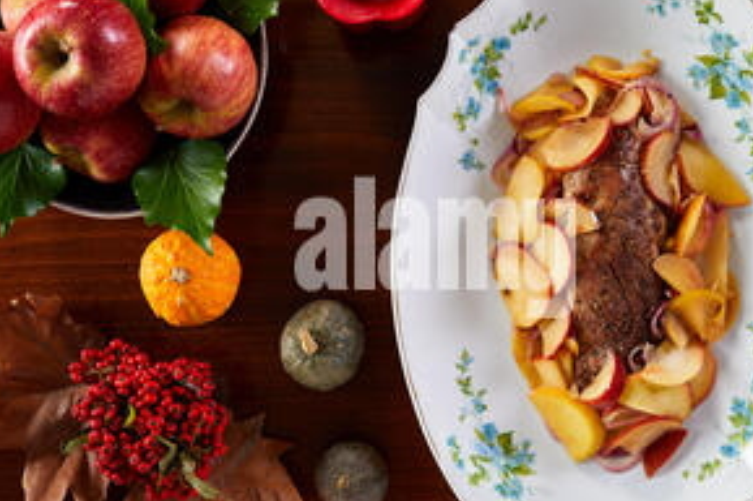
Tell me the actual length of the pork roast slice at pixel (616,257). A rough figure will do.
17 cm
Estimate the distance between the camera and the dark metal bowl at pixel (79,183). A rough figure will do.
88 cm
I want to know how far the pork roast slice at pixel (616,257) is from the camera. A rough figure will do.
95 cm
